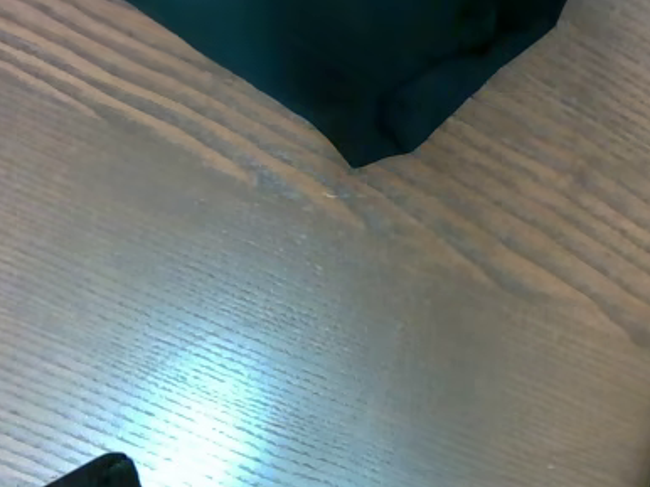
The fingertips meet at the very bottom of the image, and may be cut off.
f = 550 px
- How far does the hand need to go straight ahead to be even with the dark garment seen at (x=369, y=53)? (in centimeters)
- ~17.9 cm
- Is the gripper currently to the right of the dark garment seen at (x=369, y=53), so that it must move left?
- yes
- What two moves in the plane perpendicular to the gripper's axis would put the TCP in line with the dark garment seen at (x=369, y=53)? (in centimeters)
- left by 1.2 cm; up by 5.9 cm
